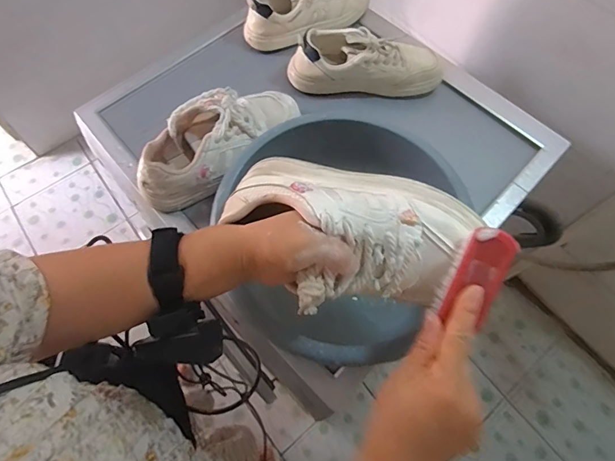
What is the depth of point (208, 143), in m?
0.539
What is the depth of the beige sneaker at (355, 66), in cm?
67.9
